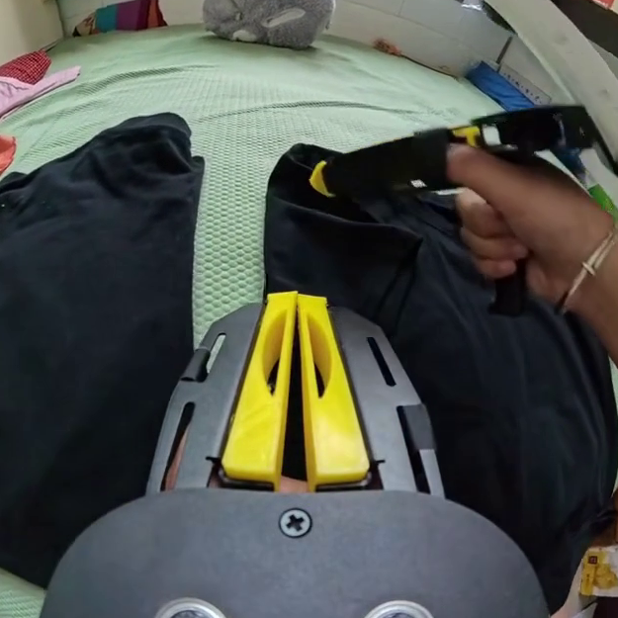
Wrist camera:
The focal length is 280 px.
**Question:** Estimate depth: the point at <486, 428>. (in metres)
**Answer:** 0.249 metres

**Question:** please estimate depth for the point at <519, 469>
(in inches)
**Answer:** 9.0 inches

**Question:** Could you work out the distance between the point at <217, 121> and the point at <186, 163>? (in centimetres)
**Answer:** 18.9 centimetres

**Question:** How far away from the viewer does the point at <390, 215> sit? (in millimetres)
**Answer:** 347 millimetres

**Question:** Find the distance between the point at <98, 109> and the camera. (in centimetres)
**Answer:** 38.6 centimetres

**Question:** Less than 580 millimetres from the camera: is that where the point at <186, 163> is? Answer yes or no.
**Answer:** Yes

